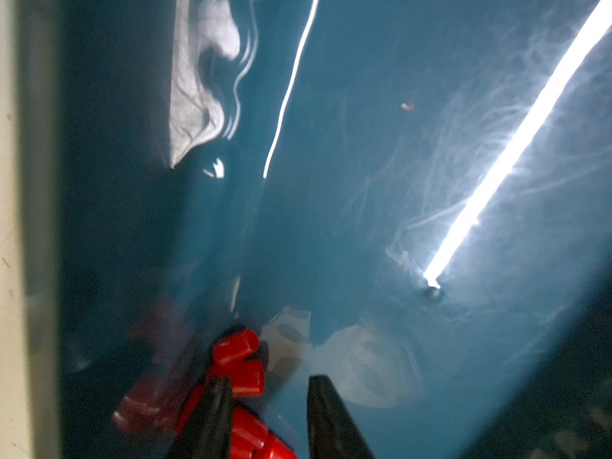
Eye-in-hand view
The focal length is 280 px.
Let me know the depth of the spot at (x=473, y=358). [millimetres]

109 mm.

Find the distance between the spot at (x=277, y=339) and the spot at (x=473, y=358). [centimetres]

7.1 cm.

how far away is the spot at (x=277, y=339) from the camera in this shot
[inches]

4.3 in.

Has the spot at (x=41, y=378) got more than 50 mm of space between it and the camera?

Yes.

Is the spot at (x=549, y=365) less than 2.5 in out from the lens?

No.

